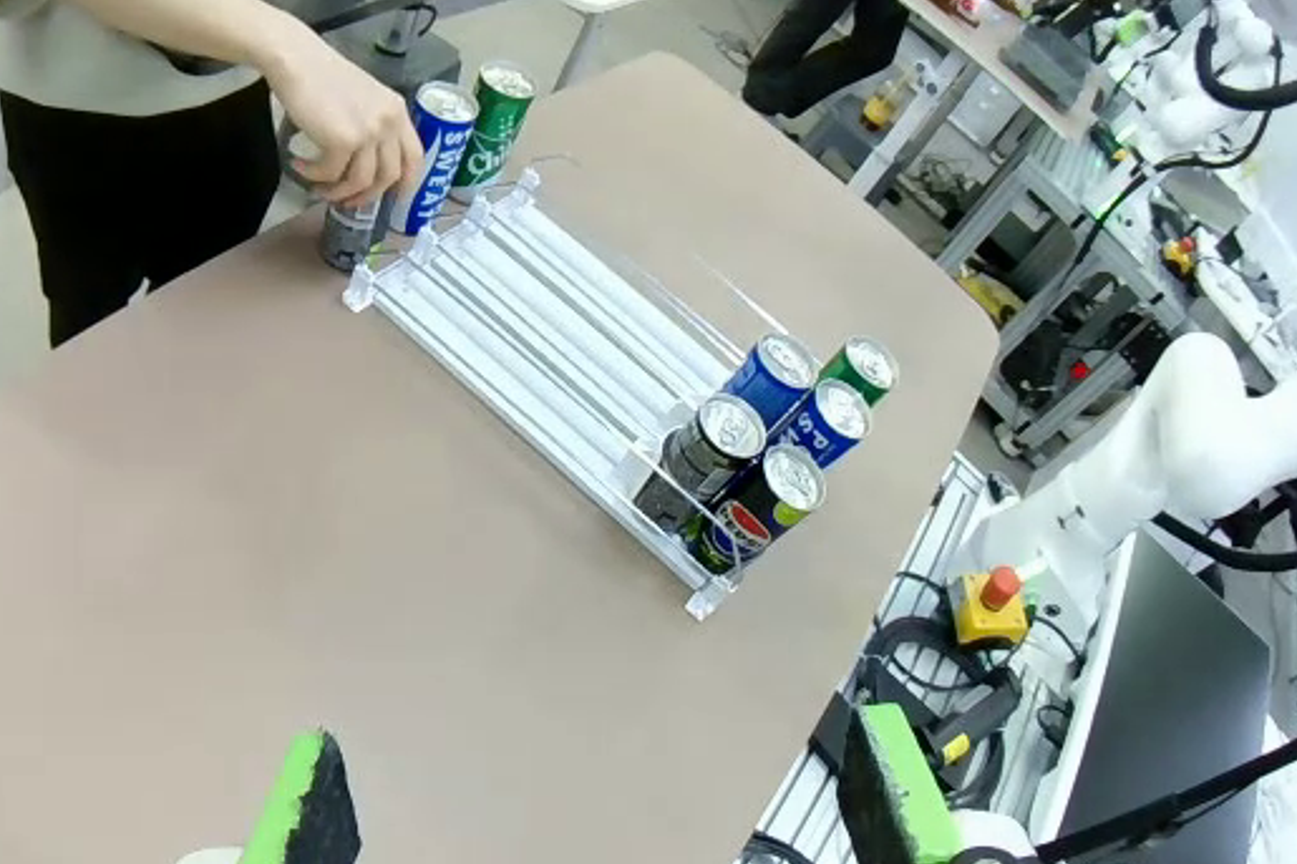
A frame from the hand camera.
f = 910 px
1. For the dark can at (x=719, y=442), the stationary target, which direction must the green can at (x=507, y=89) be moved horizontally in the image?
right
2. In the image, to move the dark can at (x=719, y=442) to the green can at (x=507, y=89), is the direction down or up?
up
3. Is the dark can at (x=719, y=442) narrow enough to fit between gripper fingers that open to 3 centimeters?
no
